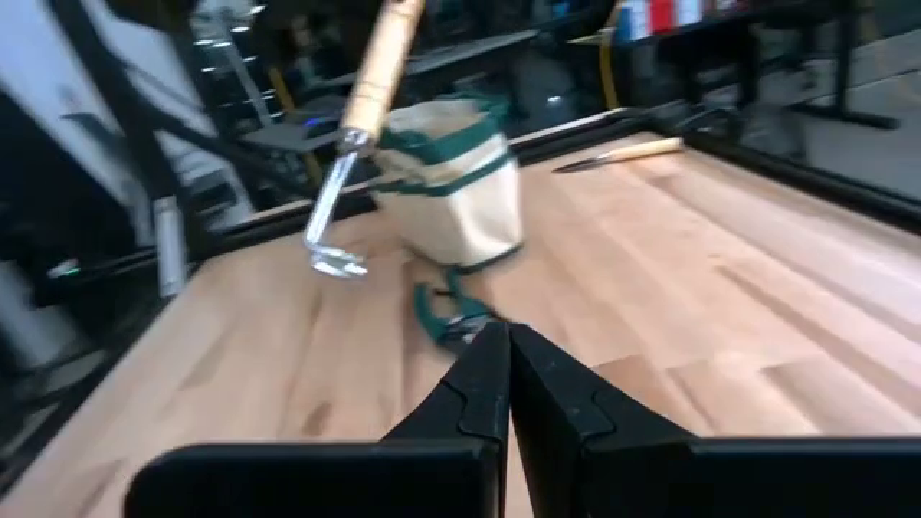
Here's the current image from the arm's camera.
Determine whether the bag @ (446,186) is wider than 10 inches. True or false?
false

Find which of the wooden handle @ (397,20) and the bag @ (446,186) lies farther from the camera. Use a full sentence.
Of the wooden handle @ (397,20) and the bag @ (446,186), the one farther from the camera is the bag.

